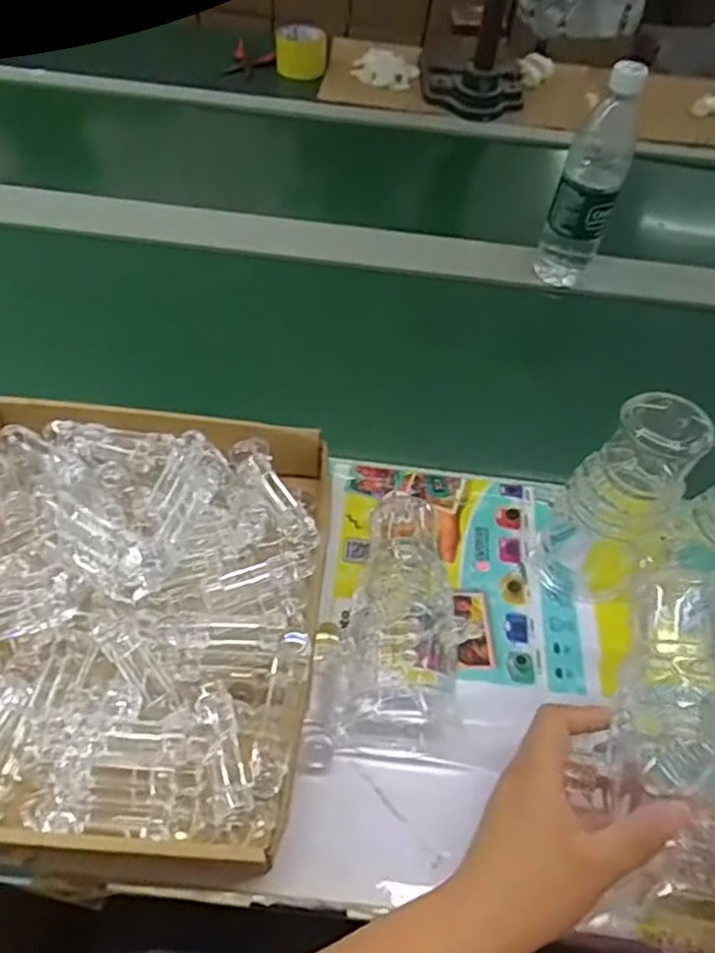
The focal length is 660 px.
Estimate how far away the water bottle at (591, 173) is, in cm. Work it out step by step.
Opposite edges: (633, 61), (555, 287)
Physical size ≈ 25.1 cm
Size in pixels = √((633 - 555)² + (287 - 61)²) = 239 px
Distance from the camera = focal length · physical size / size in pixels = 660 · 25.1 / 239 = 69.3 cm
